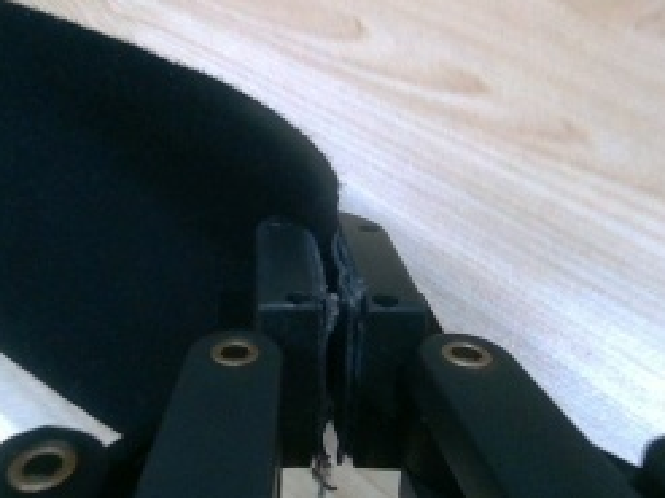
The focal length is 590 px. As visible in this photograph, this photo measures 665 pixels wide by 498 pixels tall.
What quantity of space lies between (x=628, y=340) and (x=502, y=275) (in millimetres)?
39

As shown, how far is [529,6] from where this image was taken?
0.749 feet

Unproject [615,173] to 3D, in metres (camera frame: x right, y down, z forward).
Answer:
(0.091, -0.025, 0.202)

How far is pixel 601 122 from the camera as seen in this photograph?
209mm

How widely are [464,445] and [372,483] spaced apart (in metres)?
0.114

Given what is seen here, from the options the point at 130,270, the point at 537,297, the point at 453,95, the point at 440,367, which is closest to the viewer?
the point at 440,367

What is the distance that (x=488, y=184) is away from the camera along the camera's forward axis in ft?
0.656

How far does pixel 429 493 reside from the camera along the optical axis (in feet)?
0.234

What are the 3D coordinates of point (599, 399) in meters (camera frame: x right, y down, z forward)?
(0.074, 0.042, 0.175)

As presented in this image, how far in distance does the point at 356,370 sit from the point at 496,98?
0.160 metres

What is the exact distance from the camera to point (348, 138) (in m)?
0.206

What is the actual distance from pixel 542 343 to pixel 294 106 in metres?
0.113

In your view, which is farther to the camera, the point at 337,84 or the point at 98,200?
the point at 337,84

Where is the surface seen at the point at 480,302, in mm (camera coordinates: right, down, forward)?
(44, 16, 185)

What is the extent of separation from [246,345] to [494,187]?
14.6 centimetres

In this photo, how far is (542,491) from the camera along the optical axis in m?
0.054

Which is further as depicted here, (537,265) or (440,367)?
(537,265)

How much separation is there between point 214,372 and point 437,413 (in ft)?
0.083

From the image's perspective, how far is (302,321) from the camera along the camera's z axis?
7.7 centimetres

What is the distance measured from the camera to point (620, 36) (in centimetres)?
22.3

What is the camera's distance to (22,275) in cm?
15.4

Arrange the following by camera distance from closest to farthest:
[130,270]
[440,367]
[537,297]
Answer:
[440,367] < [130,270] < [537,297]

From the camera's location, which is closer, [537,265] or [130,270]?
[130,270]
